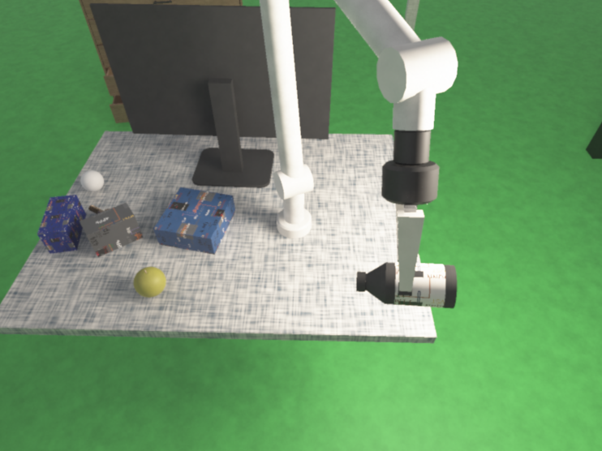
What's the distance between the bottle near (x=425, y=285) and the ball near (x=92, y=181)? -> 92.7 cm
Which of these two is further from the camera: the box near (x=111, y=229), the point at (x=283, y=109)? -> The box near (x=111, y=229)
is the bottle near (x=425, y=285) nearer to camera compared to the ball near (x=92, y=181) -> Yes
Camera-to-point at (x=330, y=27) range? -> 92.8 cm
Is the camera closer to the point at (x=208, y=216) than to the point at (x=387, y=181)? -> No
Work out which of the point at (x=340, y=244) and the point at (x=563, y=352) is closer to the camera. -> The point at (x=340, y=244)
